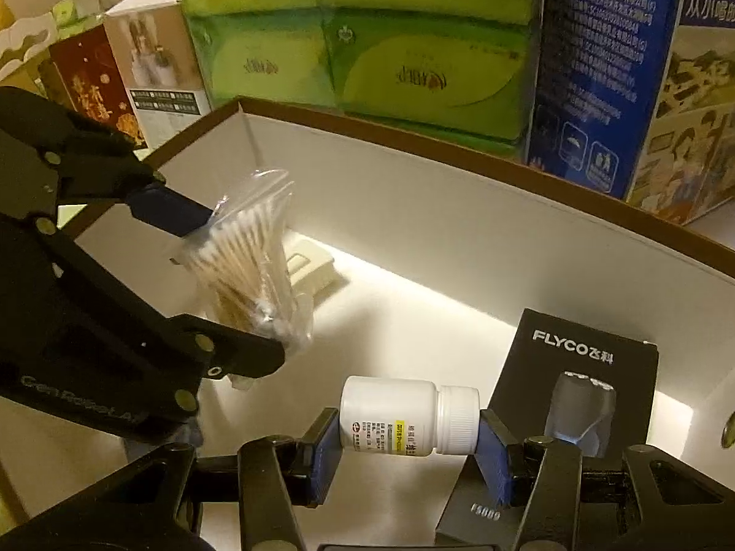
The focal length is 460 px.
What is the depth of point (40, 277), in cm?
8.0
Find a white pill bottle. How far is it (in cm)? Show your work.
Pixel: (386, 415)
Endpoints: (407, 454), (411, 380)
Size in pixels = sqrt((411 - 407)^2 + (454 - 380)^2) = 74 px
Actual size: about 2.2 cm
Distance from the camera = focal length * actual size / size in pixels = 460 * 2.2 / 74 = 13.7 cm
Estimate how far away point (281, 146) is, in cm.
28.0
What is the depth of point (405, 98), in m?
0.284
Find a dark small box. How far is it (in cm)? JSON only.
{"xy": [574, 382], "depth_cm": 21.2}
